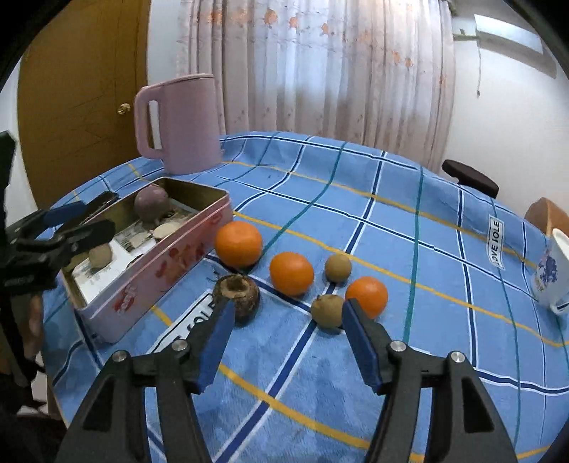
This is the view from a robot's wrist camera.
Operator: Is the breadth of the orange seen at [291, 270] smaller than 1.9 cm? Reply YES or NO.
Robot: NO
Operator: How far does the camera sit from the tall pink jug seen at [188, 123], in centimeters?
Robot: 35.5 cm
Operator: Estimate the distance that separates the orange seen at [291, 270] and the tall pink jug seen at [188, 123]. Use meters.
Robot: 0.379 m
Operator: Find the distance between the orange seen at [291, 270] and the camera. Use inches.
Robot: 6.8 in
